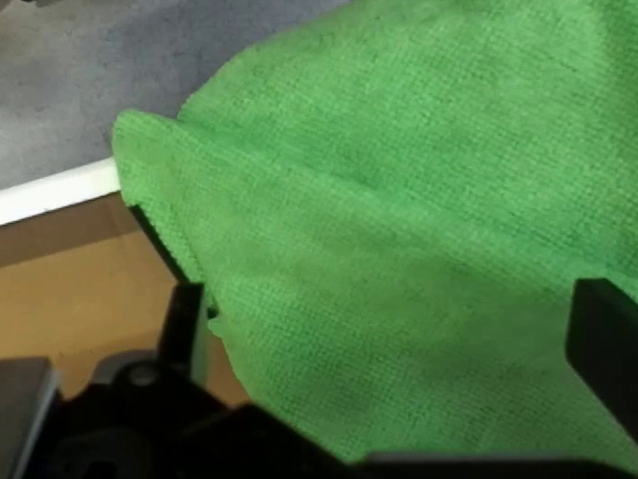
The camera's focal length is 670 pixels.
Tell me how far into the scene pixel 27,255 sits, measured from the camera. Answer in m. 0.312 m
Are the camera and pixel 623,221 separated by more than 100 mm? yes
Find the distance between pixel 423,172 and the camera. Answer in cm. 17.9 cm
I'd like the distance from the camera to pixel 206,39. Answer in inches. 30.4 in
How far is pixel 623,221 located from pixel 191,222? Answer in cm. 11.3 cm
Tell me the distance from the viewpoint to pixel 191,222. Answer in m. 0.193 m
